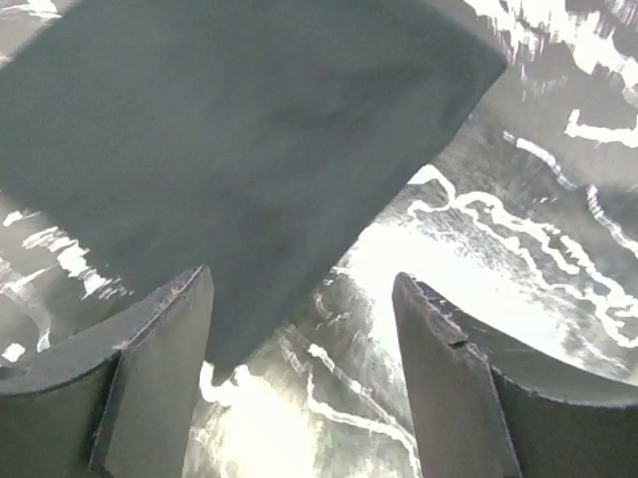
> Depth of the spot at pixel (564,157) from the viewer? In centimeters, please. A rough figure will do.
About 32 cm.
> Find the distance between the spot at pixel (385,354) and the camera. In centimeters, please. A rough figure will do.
About 32 cm.
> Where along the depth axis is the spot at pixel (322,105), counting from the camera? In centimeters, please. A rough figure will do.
About 33 cm.
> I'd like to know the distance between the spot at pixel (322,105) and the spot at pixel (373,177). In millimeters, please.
About 57 mm.
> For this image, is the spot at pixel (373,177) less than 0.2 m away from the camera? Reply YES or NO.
NO.
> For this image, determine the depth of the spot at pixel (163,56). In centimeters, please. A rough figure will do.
About 34 cm.
